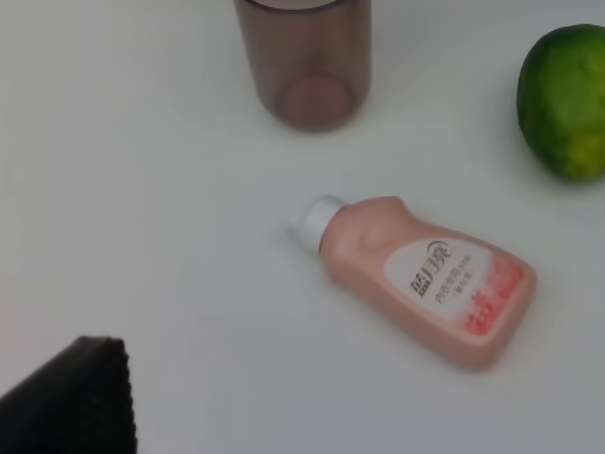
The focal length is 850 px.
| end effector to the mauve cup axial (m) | 0.279 |
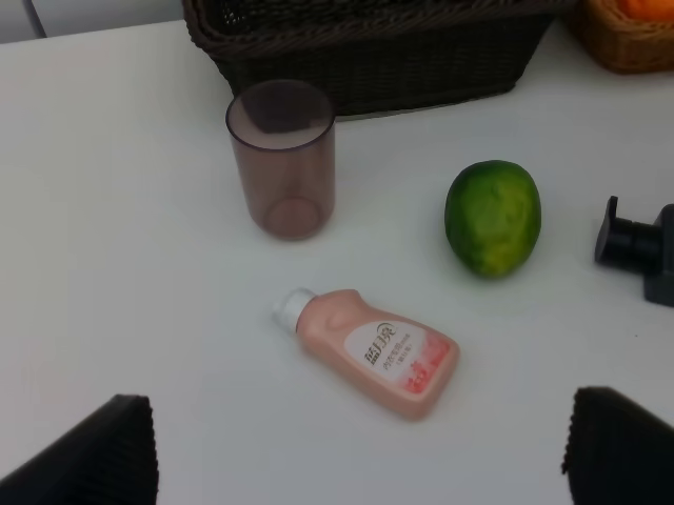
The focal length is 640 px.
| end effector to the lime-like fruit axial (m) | 0.283 |
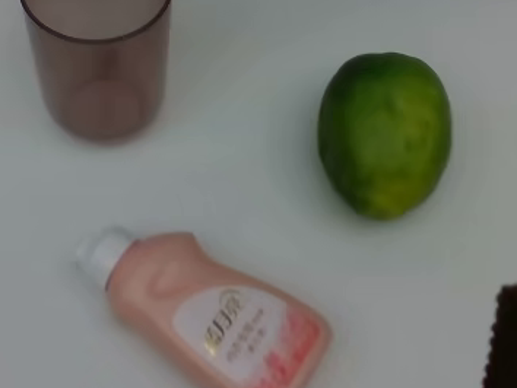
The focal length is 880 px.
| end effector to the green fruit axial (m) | 0.266 |
